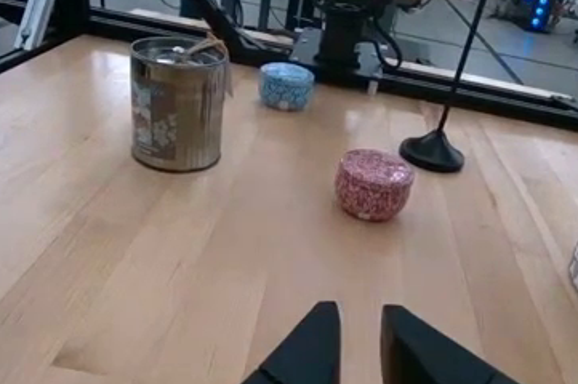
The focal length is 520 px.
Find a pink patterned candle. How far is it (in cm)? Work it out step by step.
Position in the image: (373, 172)
Opposite edges: (336, 176), (409, 194)
Apparent span = sqrt((409 - 336)^2 + (194 - 176)^2) = 75 px
Real span: about 6.0 cm
Depth = focal length * real span / apparent span = 520 * 6.0 / 75 = 41.6 cm
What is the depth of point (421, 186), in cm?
49.7
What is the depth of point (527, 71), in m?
3.908
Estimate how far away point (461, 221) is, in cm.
45.4
